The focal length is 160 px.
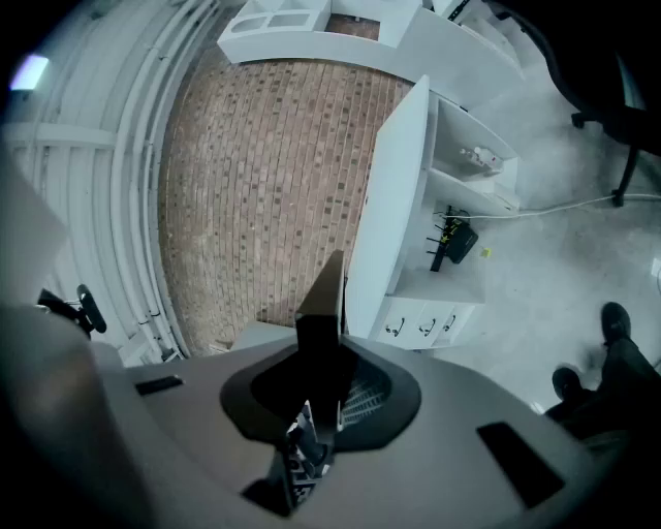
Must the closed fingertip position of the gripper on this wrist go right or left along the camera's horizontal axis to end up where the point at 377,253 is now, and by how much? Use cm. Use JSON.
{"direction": "right", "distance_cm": 12.8}

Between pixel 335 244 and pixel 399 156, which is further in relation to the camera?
pixel 335 244

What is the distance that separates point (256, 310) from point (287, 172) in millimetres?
692

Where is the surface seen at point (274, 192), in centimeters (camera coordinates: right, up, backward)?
(-18.2, 22.4, -47.2)

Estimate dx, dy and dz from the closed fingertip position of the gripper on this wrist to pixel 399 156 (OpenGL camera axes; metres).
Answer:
(0.170, 0.299, -0.202)

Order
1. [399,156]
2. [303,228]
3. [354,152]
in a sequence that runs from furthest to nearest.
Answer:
[303,228]
[354,152]
[399,156]

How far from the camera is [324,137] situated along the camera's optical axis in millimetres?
402

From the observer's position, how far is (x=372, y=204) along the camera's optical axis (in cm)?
42.3

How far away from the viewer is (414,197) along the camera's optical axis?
10.63 inches

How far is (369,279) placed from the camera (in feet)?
1.363

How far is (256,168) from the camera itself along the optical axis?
0.415 metres

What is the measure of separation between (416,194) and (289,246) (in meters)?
0.471

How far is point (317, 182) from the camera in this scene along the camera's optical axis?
0.481 m

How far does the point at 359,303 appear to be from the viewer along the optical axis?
451 mm

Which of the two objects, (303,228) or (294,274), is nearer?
(303,228)

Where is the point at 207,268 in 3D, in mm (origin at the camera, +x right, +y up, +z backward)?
(-530, -31, -572)

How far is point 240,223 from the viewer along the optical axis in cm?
50.3

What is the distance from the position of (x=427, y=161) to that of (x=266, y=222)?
19.70 inches

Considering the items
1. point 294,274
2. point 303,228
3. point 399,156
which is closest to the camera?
point 399,156

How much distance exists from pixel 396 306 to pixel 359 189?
409 millimetres

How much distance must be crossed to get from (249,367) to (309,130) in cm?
54.2

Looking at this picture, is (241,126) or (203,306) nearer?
(241,126)

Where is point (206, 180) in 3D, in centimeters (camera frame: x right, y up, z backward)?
(-39.8, 26.0, -39.1)

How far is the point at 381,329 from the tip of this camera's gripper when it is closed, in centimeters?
28.2

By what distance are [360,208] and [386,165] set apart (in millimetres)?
213

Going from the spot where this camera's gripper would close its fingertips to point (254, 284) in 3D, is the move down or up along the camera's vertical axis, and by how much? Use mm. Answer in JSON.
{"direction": "down", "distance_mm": 56}

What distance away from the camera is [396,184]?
321mm
